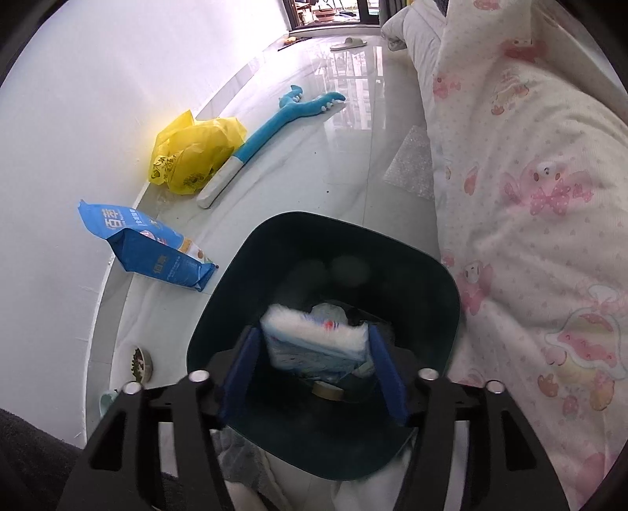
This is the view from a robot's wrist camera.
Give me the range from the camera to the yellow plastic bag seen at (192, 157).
From the viewpoint of this photo, the yellow plastic bag seen at (192, 157) is 23.4in away.
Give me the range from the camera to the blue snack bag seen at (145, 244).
From the viewpoint of this photo, the blue snack bag seen at (145, 244) is 14.6in away.
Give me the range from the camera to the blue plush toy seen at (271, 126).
From the viewpoint of this photo, the blue plush toy seen at (271, 126) is 28.1in away.
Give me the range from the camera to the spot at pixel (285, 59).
From the viewpoint of this photo, the spot at pixel (285, 59) is 42.6in away.
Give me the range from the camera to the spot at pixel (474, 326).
From the viewpoint of this photo, the spot at pixel (474, 326) is 6.1in away.
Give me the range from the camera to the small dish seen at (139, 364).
From the viewpoint of this photo, the small dish seen at (139, 364) is 20.3in away.
